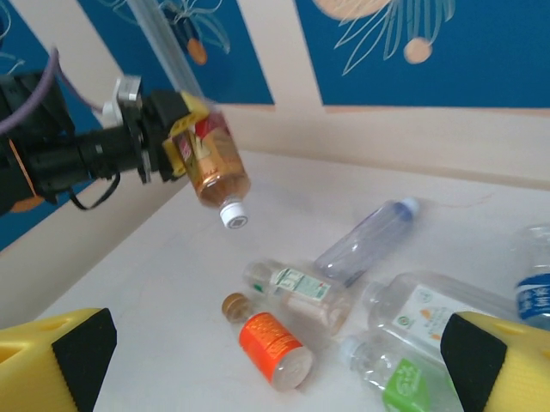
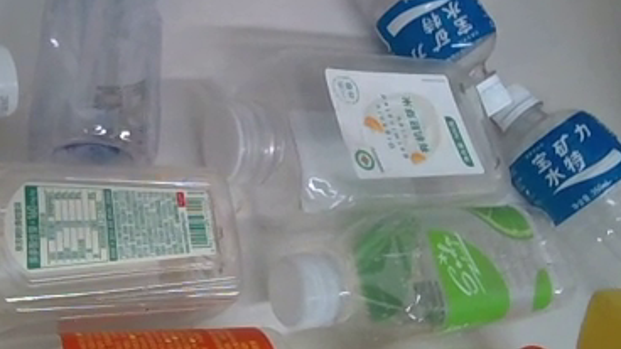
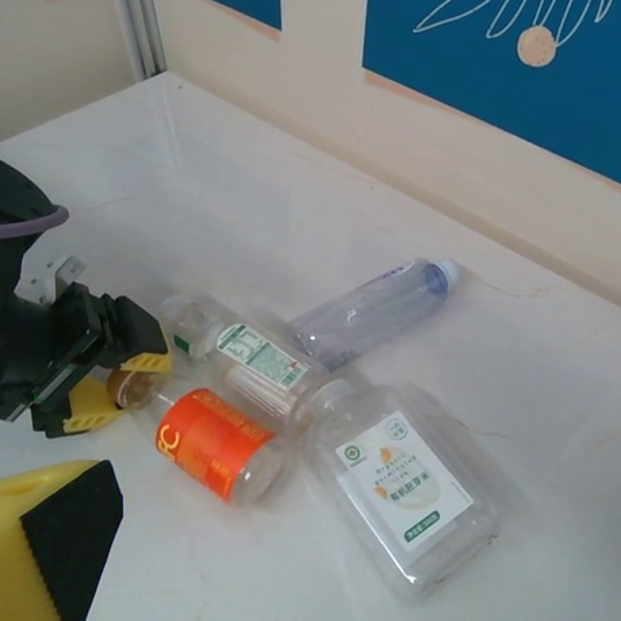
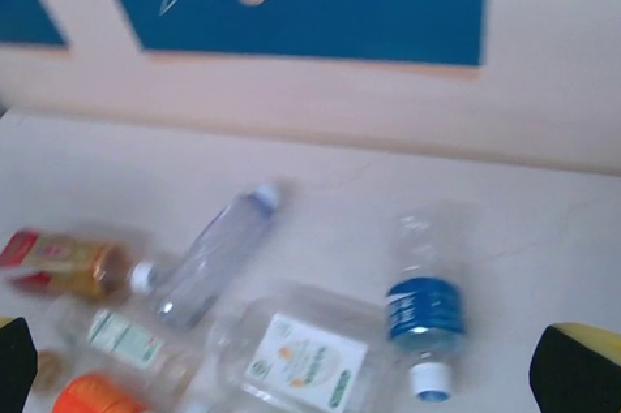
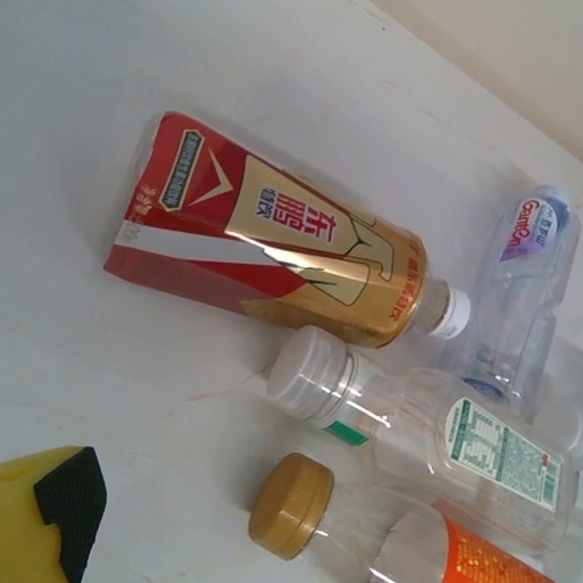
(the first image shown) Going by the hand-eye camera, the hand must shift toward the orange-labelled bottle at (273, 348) down.
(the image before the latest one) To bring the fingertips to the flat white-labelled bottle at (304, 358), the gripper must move 2.0cm right, 26.2cm down and 23.4cm forward.
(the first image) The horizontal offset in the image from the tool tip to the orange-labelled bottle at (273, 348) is 0.3cm left.
